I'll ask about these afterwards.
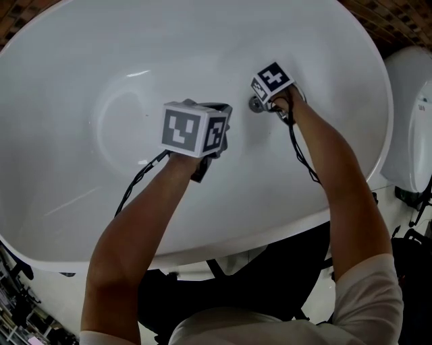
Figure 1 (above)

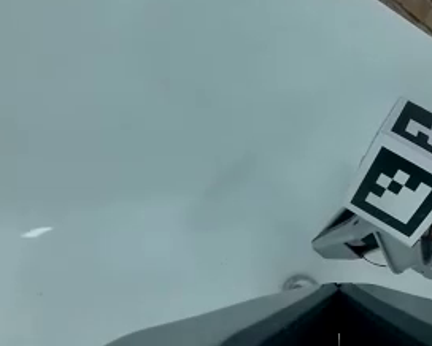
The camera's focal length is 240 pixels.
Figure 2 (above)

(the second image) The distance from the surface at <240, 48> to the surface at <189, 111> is 4.3 in.
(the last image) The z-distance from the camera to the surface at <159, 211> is 14.9 in.
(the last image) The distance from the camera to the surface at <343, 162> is 14.7 in.
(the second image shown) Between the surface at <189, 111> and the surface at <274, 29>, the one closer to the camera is the surface at <274, 29>.
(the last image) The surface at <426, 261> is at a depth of 5.5 in.
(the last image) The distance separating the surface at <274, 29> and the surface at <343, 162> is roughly 9.8 in.
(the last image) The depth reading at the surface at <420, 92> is 11.5 in.
